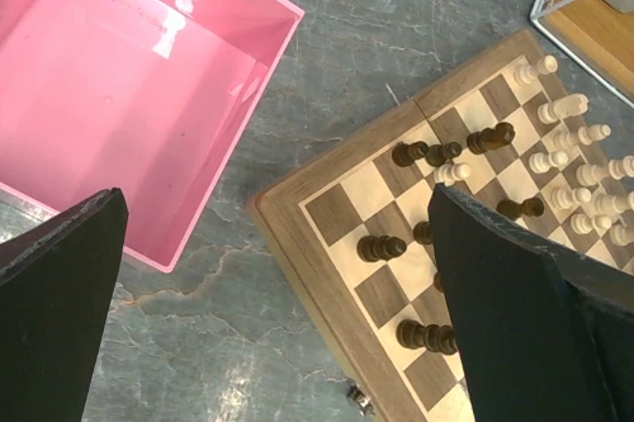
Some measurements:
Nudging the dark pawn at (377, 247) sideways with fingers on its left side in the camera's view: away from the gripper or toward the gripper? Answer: away from the gripper
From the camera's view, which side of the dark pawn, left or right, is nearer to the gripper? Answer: left
